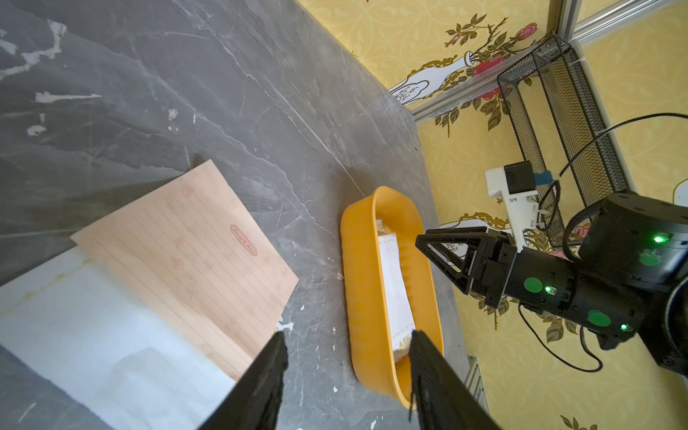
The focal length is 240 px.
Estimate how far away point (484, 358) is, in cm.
68.0
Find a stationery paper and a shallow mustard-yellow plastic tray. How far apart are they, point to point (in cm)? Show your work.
Stationery paper: pixel (185, 247), depth ≈ 17.4 cm
Shallow mustard-yellow plastic tray: pixel (383, 375), depth ≈ 23.9 cm
Gap in the image plane ≈ 20.1 cm
Depth gap = 23.9 - 17.4 = 6.5 cm
Straight-line distance = √(gap in the image plane² + depth gap²) = √(20.1² + 6.5²) = 21.1 cm
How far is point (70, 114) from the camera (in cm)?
14.5
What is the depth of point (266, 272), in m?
0.22
